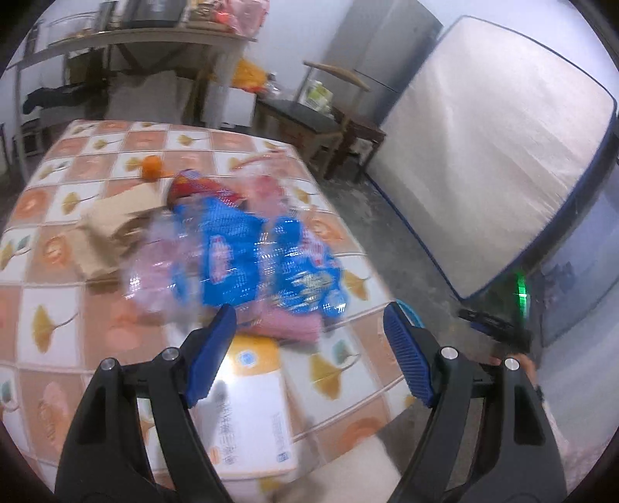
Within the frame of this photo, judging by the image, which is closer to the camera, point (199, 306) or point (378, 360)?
point (199, 306)

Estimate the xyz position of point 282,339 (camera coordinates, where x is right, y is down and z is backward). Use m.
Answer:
(-0.030, 0.097, -0.234)

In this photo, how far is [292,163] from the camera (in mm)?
502

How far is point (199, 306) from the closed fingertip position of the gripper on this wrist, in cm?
10.3

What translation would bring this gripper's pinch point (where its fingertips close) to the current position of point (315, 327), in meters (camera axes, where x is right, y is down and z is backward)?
(0.005, 0.045, -0.095)

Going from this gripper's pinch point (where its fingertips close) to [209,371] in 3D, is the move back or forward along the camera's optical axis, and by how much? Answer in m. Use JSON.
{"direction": "back", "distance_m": 0.053}

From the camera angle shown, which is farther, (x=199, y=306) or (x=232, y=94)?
(x=232, y=94)

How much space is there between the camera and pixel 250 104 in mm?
1467

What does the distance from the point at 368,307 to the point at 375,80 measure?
6.373 feet

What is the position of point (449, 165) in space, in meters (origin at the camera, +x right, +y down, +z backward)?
(0.901, -0.529, -1.290)

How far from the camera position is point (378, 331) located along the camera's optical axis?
287mm

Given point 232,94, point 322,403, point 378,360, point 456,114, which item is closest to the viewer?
point 322,403

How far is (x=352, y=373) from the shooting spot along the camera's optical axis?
0.765 ft

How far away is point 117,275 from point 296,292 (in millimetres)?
200

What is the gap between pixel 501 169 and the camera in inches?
39.48

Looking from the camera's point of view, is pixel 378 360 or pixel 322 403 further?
pixel 378 360

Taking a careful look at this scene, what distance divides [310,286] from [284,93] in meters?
1.913

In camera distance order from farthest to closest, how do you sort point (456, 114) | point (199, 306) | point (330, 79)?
point (330, 79) → point (456, 114) → point (199, 306)

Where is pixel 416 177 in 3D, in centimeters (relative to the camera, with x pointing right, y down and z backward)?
(74.0, -48.6, -150.5)

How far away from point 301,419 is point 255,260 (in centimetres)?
16.0

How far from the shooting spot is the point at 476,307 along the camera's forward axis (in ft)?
4.231

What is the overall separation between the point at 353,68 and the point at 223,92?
4.060 ft

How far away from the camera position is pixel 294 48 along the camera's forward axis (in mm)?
1600

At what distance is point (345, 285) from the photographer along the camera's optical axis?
318 mm

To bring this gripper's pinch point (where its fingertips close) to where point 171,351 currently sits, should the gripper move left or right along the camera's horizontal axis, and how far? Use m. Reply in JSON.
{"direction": "left", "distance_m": 0.051}

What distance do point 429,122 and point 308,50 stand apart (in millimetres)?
1297

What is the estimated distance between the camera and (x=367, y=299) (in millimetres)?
316
